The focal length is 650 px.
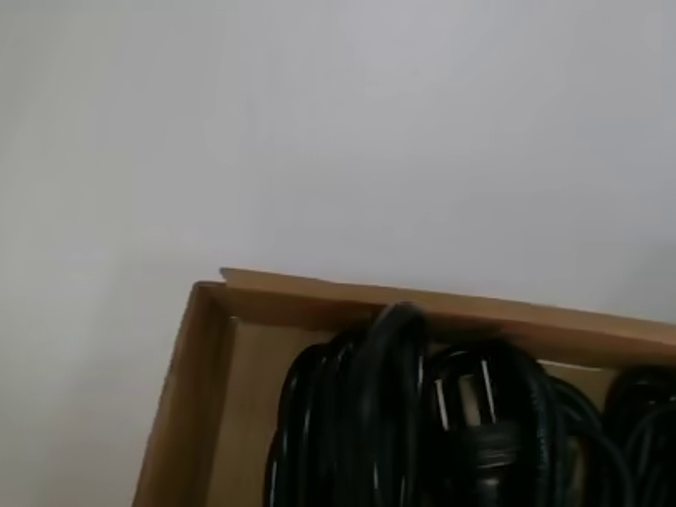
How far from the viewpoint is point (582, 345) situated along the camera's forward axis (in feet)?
0.74

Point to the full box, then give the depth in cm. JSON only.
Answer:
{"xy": [171, 486], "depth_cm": 21.1}

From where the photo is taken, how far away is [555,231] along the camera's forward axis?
0.27 m

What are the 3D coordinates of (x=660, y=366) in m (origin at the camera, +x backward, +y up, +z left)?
(-0.240, -0.043, -0.122)

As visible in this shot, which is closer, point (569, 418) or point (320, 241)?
point (569, 418)

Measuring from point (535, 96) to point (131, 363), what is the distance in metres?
0.20

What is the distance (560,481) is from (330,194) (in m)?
0.14

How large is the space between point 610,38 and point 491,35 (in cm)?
5.5

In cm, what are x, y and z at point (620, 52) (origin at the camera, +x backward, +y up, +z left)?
(-29.6, 9.0, -12.7)

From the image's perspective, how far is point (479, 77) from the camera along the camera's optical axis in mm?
289

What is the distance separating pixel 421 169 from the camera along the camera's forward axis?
0.904 ft

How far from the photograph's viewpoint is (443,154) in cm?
27.8

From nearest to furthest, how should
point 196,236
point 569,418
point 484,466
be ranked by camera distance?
point 484,466 → point 569,418 → point 196,236

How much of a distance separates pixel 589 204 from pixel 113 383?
207mm

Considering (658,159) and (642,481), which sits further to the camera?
(658,159)

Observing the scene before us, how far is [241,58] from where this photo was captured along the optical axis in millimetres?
284

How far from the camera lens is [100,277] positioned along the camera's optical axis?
0.26 m

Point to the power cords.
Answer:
[478, 486]

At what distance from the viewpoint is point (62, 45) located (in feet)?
0.92
